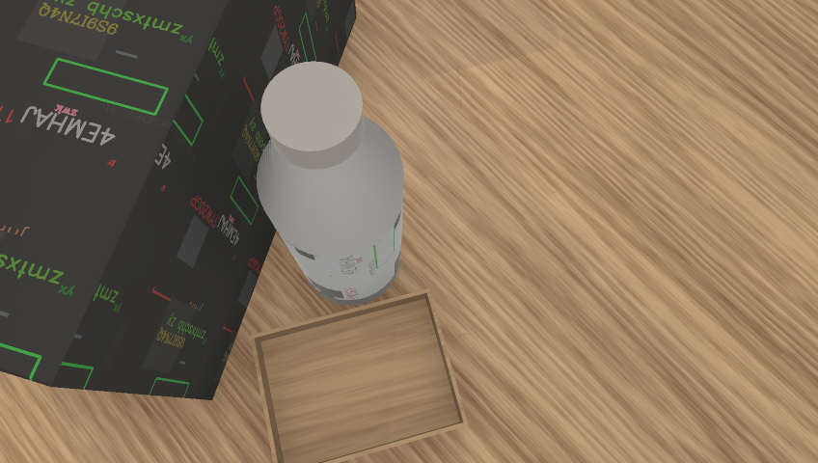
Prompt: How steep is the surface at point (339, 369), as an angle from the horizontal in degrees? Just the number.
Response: 0

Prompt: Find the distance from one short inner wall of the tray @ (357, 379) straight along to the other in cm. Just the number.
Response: 9.4

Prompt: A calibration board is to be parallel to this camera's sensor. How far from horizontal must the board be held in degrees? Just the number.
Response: 18

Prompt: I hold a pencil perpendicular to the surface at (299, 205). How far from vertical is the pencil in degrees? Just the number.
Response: 66

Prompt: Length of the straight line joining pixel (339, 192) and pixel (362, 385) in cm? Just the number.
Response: 15.4

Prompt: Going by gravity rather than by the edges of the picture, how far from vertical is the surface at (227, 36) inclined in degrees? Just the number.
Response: 0

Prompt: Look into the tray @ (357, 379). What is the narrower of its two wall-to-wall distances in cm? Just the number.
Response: 6.9

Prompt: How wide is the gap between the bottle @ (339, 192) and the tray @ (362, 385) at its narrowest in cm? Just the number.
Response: 0.4

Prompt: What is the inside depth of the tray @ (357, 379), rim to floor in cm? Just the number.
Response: 1.6

